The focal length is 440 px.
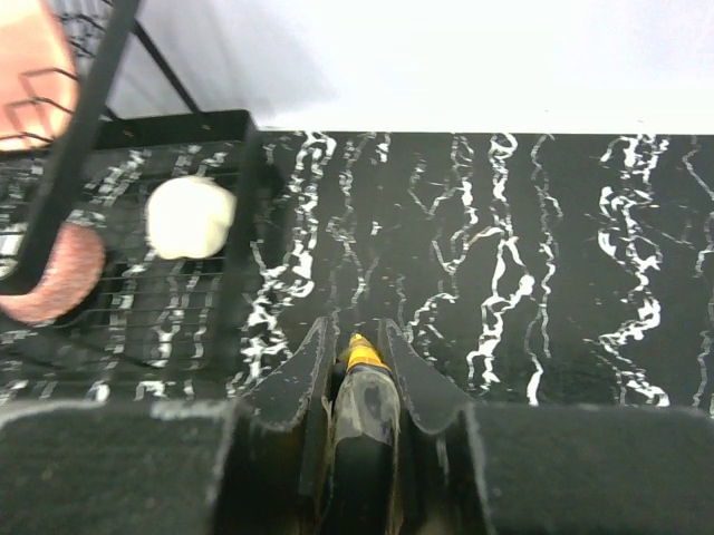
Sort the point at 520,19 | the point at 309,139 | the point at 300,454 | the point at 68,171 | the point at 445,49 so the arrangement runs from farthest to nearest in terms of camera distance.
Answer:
1. the point at 309,139
2. the point at 445,49
3. the point at 520,19
4. the point at 68,171
5. the point at 300,454

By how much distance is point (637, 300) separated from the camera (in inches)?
15.35

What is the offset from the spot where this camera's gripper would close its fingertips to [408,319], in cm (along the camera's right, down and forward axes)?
(4.7, 2.5, 26.5)

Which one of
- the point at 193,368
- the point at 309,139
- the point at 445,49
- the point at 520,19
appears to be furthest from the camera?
the point at 309,139

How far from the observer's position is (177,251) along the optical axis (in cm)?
44.2

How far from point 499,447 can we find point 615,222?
0.463 metres

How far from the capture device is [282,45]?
0.447m

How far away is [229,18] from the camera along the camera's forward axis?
426mm

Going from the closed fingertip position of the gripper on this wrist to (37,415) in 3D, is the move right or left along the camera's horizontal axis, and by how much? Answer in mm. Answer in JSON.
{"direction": "left", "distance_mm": 24}

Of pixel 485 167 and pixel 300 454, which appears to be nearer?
pixel 300 454

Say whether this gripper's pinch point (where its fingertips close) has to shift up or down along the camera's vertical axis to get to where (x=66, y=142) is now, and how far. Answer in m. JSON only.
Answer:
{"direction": "up", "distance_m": 0.088}

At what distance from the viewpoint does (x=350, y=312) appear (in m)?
0.426

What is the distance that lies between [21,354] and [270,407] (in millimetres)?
506

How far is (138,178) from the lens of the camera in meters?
0.543

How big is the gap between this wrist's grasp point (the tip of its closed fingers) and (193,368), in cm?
25.3

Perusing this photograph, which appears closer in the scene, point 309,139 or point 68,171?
point 68,171

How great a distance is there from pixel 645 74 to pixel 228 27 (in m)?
0.419

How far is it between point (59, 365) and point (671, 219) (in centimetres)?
62.8

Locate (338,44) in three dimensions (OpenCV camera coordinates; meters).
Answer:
(-0.023, -0.230, 0.438)

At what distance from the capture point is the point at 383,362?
10.8cm

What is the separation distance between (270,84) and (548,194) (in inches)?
12.99

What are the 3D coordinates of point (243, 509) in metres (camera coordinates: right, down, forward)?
(-0.012, 0.024, 0.043)

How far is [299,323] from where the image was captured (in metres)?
0.429

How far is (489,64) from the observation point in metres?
0.439

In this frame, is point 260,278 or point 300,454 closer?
point 300,454

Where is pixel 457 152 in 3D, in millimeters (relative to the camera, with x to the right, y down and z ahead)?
(108, -134, 488)

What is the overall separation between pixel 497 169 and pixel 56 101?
1.282ft
